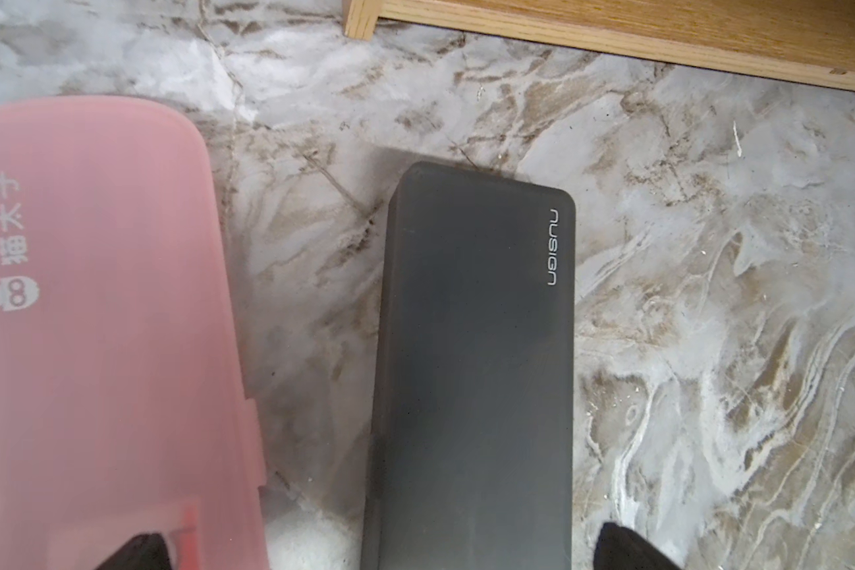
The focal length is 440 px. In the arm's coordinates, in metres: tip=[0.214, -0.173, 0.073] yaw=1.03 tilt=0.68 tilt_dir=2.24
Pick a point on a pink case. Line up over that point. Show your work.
Pink case: at (86, 335)
Going straight down, the gripper lands at: (333, 484)
Offset right in the image ≈ -0.074 m
Offset up in the image ≈ 0.046 m
Image right, in the arm's axes = (cos(yaw), sin(yaw)) = (cos(1.03), sin(1.03)) = (0.515, 0.857)
Image up, in the arm's axes = (-sin(yaw), cos(yaw)) = (-0.857, 0.515)
Move = offset right × image right + offset up × image up = -0.074 × (0.515, 0.857) + 0.046 × (-0.857, 0.515) = (-0.078, -0.040) m
Goal = tip + move = (0.214, -0.173) + (-0.078, -0.040) = (0.136, -0.213) m
Distance to move = √((-0.078)² + (-0.040)²) = 0.088 m
Lined up before moving (within 0.02 m)? 0.088 ≥ 0.02, so no
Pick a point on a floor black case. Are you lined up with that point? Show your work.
Floor black case: at (477, 370)
Going straight down, the gripper lands at: (333, 484)
Offset right in the image ≈ 0.044 m
Offset up in the image ≈ 0.036 m
Image right, in the arm's axes = (cos(yaw), sin(yaw)) = (cos(1.03), sin(1.03)) = (0.515, 0.857)
Image up, in the arm's axes = (-sin(yaw), cos(yaw)) = (-0.857, 0.515)
Move = offset right × image right + offset up × image up = 0.044 × (0.515, 0.857) + 0.036 × (-0.857, 0.515) = (-0.008, 0.056) m
Goal = tip + move = (0.214, -0.173) + (-0.008, 0.056) = (0.206, -0.117) m
Distance to move = √((-0.008)² + 0.056²) = 0.057 m
Lined up (within 0.02 m)? 0.057 ≥ 0.02, so no
